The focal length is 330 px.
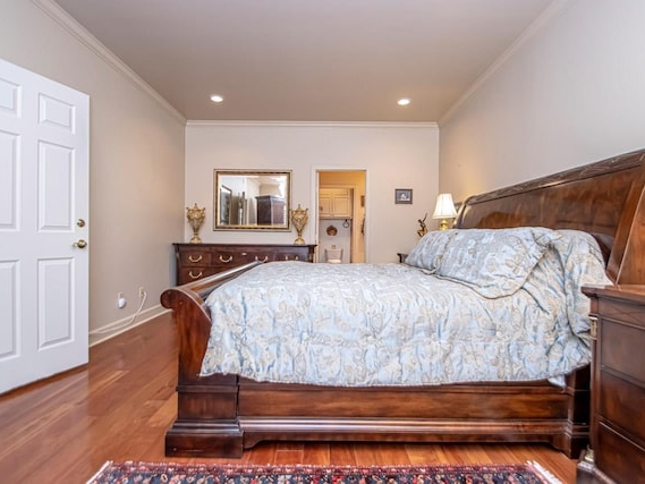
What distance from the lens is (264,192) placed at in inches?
187

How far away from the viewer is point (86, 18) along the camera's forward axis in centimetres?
245

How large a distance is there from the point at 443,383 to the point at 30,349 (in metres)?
2.43

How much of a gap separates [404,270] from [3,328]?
2489 mm

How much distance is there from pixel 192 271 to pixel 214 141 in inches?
74.3

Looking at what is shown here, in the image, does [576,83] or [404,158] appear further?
[404,158]

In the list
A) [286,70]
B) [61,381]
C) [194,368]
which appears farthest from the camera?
[286,70]

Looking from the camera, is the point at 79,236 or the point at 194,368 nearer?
the point at 194,368

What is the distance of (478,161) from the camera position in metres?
3.45

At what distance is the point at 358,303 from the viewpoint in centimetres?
140

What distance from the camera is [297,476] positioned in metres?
1.24

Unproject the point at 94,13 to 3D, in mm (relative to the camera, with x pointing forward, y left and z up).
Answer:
(2370, 1668, 1675)

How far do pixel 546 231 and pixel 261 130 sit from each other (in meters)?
3.98

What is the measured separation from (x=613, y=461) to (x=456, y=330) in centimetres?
58

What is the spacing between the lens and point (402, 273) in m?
2.03

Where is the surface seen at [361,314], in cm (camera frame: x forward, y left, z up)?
(138, -16, -30)

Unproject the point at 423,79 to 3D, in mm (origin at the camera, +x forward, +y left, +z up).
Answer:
(3380, -1021, 1647)

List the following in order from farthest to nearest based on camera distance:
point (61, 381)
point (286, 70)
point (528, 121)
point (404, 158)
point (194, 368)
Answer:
1. point (404, 158)
2. point (286, 70)
3. point (528, 121)
4. point (61, 381)
5. point (194, 368)

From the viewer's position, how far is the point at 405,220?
4.79m

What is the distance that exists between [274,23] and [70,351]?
9.21ft

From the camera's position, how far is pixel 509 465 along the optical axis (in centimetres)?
133

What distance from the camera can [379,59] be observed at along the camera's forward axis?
2.99 meters

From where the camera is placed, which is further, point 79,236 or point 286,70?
point 286,70
